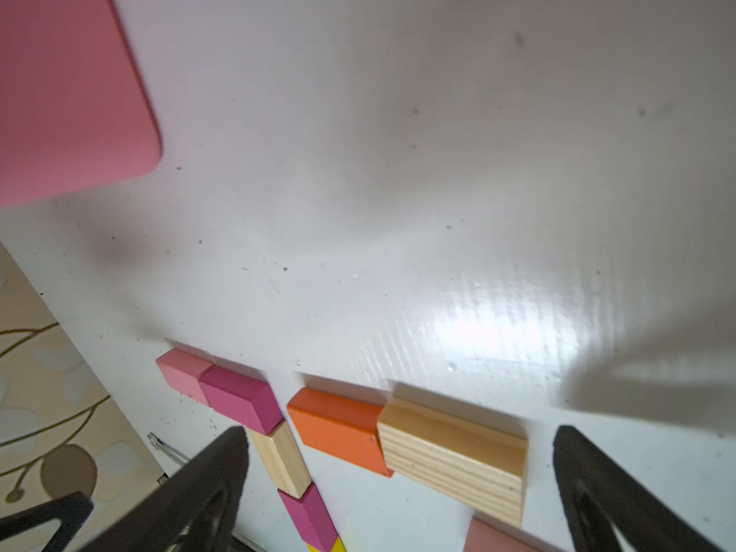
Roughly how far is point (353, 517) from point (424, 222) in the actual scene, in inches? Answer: 8.2 inches
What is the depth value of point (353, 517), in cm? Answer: 21.5 centimeters
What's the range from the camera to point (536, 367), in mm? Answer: 97 millimeters
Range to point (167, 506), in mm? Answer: 71 millimeters
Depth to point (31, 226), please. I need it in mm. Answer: 299 millimeters
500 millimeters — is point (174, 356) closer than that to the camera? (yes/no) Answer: Yes
